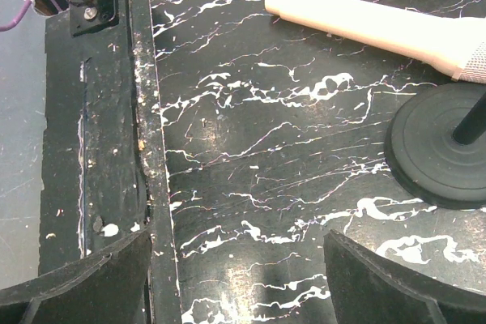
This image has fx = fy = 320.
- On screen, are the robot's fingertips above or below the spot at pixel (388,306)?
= above
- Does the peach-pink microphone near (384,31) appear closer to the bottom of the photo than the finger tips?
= no
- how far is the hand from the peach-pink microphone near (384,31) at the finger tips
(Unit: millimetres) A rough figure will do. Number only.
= 253
